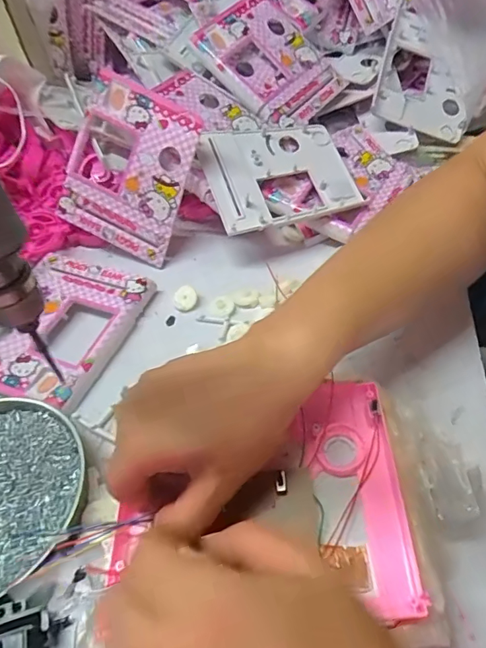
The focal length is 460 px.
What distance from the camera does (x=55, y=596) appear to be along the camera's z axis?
0.27 metres

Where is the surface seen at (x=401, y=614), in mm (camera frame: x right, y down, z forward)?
(78, 141, 219)

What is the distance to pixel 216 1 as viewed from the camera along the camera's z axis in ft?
1.68

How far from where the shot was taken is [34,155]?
19.60 inches

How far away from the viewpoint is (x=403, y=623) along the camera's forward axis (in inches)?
8.61

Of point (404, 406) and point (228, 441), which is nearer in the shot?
point (228, 441)

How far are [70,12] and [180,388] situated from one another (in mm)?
543

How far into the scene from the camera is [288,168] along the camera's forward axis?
1.475 feet

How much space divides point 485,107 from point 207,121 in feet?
1.06

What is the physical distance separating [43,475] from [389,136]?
0.48 m

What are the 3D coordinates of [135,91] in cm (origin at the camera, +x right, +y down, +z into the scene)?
(-9.4, -20.5, 41.4)

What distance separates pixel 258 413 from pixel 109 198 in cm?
29.9

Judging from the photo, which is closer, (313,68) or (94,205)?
(94,205)

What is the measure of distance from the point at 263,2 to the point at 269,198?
0.770 ft

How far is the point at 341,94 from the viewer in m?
0.52

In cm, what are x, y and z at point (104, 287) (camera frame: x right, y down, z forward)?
(-12.4, -3.3, 42.5)

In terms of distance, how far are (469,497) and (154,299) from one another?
0.29m

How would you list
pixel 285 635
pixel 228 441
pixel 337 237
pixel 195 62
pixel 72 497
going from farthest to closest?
pixel 195 62 → pixel 337 237 → pixel 72 497 → pixel 228 441 → pixel 285 635

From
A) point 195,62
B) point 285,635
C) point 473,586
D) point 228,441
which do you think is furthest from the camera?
point 195,62

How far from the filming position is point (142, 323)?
0.41m

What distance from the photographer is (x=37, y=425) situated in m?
0.33

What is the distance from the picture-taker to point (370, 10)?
52.3 centimetres

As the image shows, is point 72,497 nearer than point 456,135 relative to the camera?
Yes
